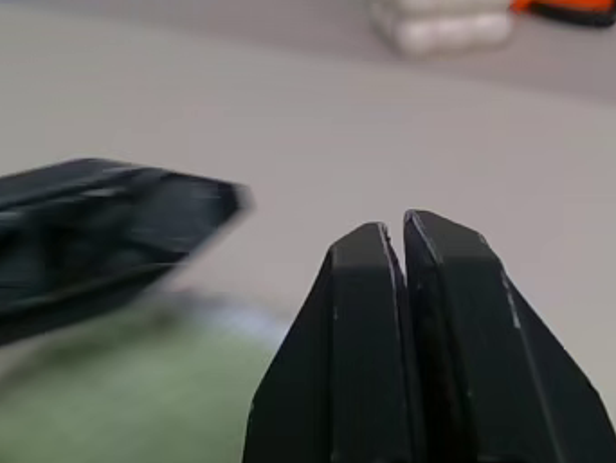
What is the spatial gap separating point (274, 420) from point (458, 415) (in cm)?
1.6

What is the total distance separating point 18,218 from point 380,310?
7.9 cm

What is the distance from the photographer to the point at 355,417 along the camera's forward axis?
61 mm

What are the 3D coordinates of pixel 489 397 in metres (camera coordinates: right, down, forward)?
(0.015, 0.014, 0.061)

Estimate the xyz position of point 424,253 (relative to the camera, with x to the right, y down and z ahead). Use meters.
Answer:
(0.013, 0.002, 0.079)

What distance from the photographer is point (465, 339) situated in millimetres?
66

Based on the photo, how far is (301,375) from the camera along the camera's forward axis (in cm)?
6.9

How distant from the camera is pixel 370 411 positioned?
62 mm

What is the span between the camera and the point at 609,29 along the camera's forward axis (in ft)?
1.680

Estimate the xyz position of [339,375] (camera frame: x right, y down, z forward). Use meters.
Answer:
(0.003, 0.013, 0.064)

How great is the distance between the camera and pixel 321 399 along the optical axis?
66mm

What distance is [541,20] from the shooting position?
0.541 meters

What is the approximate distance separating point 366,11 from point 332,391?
1.842 feet

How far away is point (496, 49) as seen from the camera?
0.497 metres

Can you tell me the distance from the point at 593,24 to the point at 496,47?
3.28 inches

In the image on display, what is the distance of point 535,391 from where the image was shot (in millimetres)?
62
